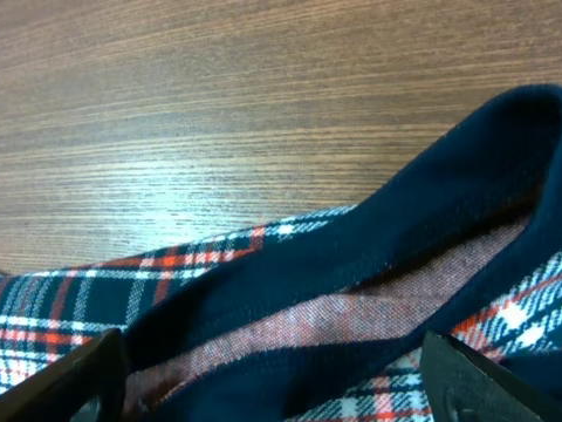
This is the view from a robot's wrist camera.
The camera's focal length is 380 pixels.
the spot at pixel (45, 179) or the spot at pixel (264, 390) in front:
spot at pixel (264, 390)
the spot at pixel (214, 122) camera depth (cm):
19.0
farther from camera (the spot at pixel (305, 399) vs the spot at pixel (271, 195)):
spot at pixel (271, 195)
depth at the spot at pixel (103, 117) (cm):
22.0
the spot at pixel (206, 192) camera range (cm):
18.3
